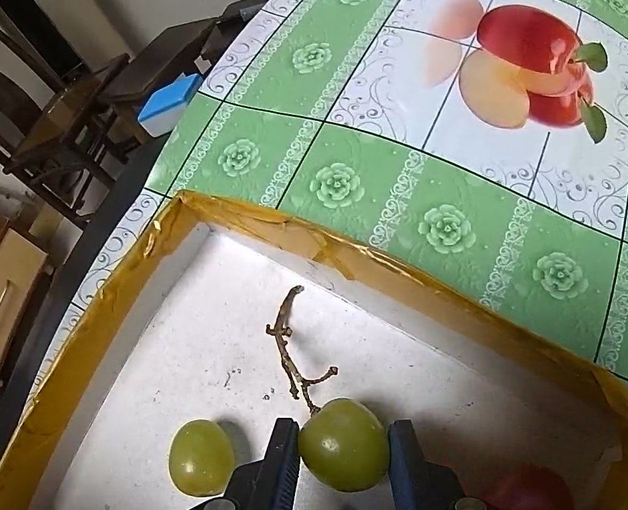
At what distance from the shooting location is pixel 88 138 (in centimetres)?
119.6

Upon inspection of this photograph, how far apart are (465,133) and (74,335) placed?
0.181m

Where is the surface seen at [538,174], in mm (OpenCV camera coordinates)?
(95, -38, 156)

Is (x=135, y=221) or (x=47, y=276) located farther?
(x=47, y=276)

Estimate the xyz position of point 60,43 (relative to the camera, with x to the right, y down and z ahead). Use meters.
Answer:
(-0.965, -0.855, 1.207)

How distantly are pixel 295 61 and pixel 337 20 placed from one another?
36mm

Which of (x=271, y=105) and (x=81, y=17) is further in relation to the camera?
(x=81, y=17)

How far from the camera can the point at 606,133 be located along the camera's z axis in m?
0.155

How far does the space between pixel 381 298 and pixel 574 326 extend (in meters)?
0.075

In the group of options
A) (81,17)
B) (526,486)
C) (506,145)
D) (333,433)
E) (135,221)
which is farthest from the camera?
(81,17)

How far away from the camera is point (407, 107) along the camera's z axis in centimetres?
17.5

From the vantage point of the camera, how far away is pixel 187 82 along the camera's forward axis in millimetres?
239

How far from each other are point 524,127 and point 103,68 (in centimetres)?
150.7

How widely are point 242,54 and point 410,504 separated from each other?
0.734 feet

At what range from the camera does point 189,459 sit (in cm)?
11.7

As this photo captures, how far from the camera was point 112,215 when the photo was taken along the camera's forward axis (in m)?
0.235

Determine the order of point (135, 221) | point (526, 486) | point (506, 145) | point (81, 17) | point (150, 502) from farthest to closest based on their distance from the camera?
1. point (81, 17)
2. point (135, 221)
3. point (506, 145)
4. point (150, 502)
5. point (526, 486)

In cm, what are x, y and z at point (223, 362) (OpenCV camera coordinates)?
(-3.5, 4.0, 15.2)

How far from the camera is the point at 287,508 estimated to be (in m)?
0.087

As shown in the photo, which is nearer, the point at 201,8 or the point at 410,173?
the point at 410,173

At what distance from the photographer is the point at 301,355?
0.145 meters

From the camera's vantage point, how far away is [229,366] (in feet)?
0.493

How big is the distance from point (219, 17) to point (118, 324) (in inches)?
46.67
